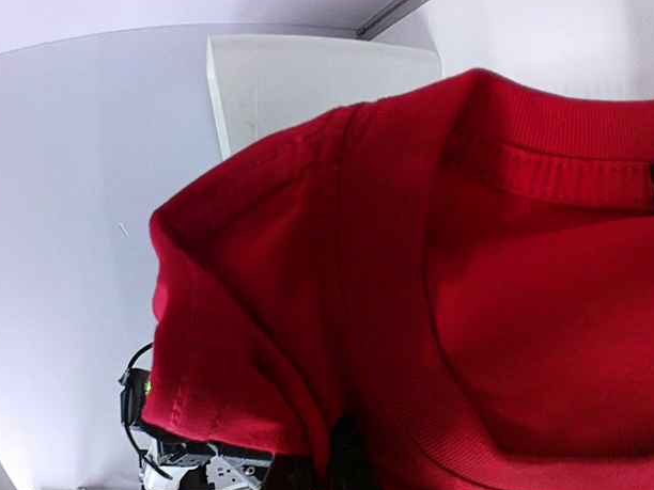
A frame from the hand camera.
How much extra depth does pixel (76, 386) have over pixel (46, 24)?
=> 188 millimetres.
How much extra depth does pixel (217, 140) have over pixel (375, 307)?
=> 537 millimetres.
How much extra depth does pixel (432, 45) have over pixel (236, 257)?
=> 327 millimetres.
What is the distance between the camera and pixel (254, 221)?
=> 91 millimetres.
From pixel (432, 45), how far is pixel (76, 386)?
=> 880 millimetres.
